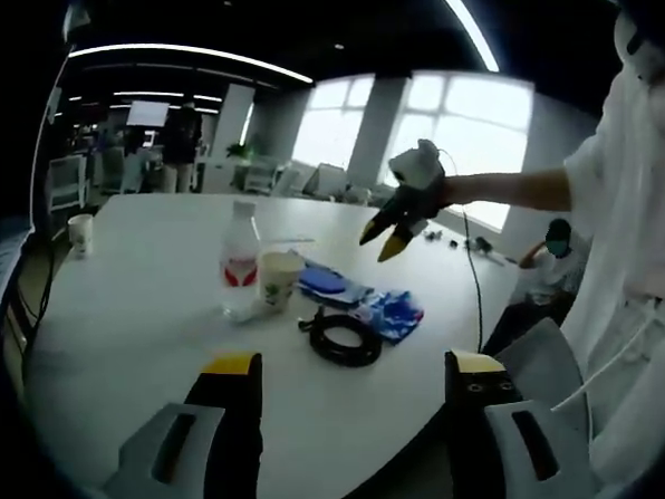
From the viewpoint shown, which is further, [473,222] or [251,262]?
[473,222]

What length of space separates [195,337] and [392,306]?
0.345 m

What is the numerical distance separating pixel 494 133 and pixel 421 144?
8.153 feet

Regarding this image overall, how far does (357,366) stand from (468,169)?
8.544ft

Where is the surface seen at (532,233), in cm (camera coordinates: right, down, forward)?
(191.9, -16.7, 167.3)

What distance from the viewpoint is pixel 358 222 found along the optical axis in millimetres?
1154

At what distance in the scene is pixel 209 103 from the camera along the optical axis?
451.5 cm

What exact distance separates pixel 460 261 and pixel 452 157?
1.898m

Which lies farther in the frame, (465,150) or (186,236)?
(465,150)

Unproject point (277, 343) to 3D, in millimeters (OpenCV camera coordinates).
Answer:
(-79, 131, 308)

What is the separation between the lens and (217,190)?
2926mm

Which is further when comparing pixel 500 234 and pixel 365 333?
pixel 500 234

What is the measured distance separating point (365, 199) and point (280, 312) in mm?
2192

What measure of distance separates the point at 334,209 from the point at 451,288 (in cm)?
84.0

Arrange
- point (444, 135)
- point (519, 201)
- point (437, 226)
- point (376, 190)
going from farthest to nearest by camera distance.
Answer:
point (376, 190)
point (444, 135)
point (437, 226)
point (519, 201)

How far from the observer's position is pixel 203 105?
14.572ft

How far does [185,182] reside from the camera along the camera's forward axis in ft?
7.691

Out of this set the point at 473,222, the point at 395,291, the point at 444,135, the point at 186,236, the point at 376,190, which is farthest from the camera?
the point at 376,190

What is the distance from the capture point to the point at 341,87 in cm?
351.5

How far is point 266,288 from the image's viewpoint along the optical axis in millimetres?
357

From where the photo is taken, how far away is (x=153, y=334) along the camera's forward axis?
0.787ft

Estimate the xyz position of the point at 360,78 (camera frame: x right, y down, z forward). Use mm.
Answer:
(424, -2865, 3194)

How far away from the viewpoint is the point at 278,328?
0.337 m
